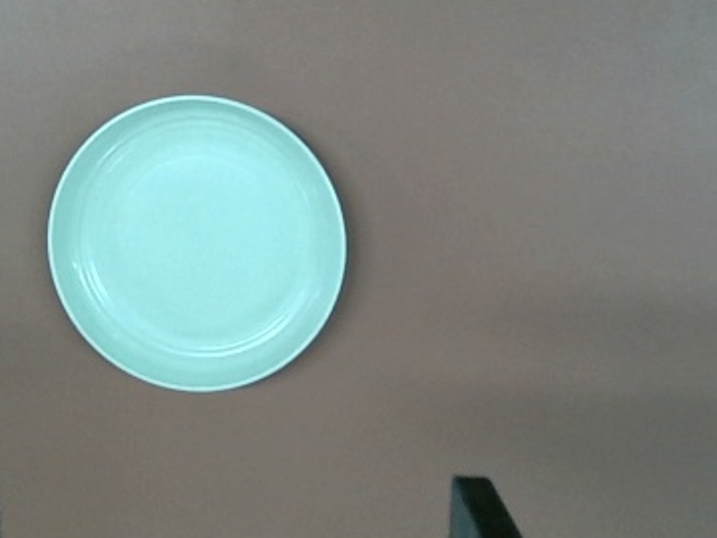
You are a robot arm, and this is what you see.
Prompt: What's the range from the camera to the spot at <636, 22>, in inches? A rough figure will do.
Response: About 20 inches.

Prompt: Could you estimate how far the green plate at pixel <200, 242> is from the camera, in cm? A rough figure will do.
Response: About 52 centimetres.

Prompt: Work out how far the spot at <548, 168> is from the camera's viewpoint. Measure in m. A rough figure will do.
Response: About 0.52 metres.

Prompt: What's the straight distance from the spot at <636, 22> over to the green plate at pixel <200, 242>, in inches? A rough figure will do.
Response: About 13 inches.

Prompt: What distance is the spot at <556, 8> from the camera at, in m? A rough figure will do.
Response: About 0.50 metres.

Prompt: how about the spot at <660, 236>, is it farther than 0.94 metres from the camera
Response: Nope.

